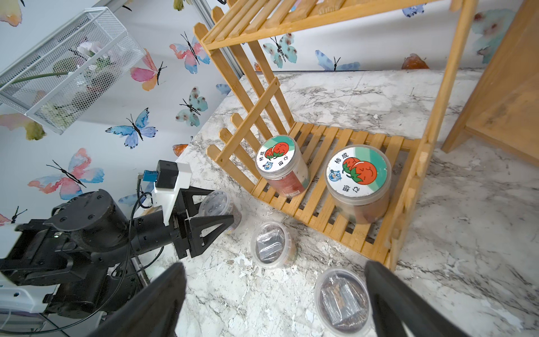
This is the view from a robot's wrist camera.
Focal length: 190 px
Along the approach axis only, how far from the fingertips to the jar near (358, 170)? In mm, please. -> 167 mm
Could you tell me how far to the left or right the jar near (358, 170) is from the fingers? In mm, please. -> 117 mm right
